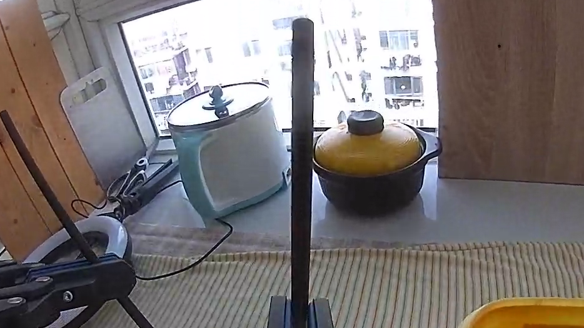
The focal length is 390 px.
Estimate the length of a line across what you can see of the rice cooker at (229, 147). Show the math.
Real span ≈ 18.5 cm
Opposite edges: (212, 89), (246, 206)
Span in pixels = √((246 − 212)² + (206 − 89)²) = 122 px
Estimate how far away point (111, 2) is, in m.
0.593
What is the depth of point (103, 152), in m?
0.708
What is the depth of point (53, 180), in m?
0.597
